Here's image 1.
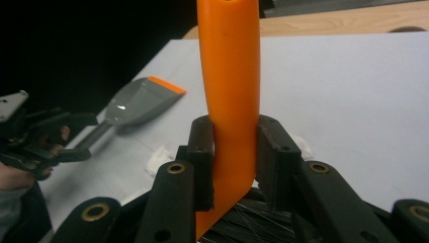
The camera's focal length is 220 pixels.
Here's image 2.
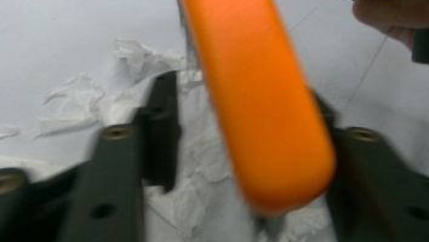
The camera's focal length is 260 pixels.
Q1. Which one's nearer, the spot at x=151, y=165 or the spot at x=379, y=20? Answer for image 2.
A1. The spot at x=151, y=165.

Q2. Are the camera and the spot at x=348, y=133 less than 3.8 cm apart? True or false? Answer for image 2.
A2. False.

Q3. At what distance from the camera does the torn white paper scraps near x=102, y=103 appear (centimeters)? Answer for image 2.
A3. 20.7 cm.

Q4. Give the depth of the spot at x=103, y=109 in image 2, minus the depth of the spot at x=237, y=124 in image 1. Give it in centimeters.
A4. 11.1 cm.

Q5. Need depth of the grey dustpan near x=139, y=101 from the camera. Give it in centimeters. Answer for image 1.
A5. 51.1 cm.

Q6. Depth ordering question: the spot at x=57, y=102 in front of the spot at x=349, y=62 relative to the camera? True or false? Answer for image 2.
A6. True.

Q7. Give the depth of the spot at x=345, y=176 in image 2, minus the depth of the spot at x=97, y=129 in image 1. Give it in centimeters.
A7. -36.4 cm.

